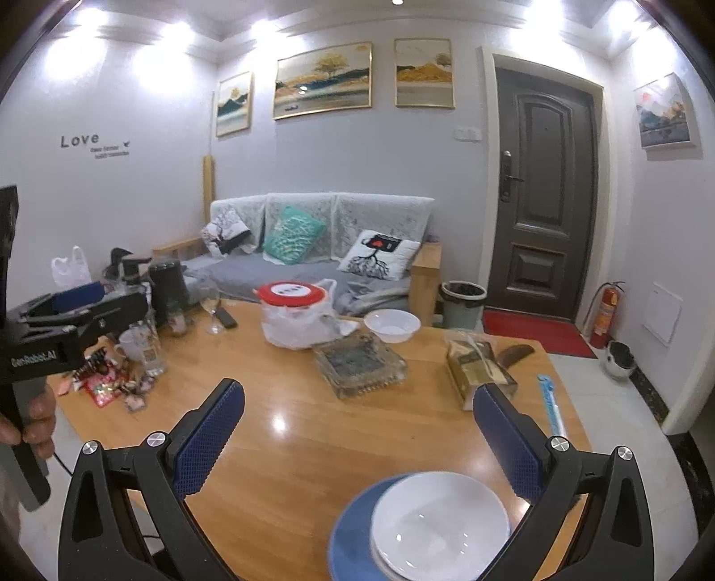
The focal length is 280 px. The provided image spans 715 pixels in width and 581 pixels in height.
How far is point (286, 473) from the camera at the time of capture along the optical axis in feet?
1.080

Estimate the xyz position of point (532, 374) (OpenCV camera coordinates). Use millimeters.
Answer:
(416, 168, 536)

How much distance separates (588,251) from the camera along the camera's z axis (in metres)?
1.591

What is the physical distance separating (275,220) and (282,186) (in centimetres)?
30.8

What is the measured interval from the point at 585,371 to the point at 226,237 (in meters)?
2.709

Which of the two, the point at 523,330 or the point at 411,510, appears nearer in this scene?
the point at 411,510

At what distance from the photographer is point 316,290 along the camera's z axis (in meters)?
0.722

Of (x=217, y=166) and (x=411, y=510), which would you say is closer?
(x=411, y=510)

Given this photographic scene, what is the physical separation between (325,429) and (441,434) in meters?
0.192

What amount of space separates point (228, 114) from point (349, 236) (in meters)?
1.671

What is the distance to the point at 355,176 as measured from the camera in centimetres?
179.5

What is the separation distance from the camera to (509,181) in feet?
5.422

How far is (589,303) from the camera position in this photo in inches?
61.50

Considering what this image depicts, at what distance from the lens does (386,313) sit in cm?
76.7

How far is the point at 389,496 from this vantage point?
0.192 m

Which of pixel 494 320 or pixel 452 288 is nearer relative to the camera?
pixel 452 288

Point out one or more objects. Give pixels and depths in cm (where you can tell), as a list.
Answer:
- blue plate (350, 532): 22.3 cm
- tissue pack (477, 366): 46.3 cm
- wooden table (312, 428): 41.8 cm
- white plate (441, 519): 18.8 cm
- plastic bag (295, 313): 63.0 cm
- glass ashtray (359, 364)

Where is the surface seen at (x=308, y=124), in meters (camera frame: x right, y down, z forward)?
(-0.359, -1.339, 1.735)
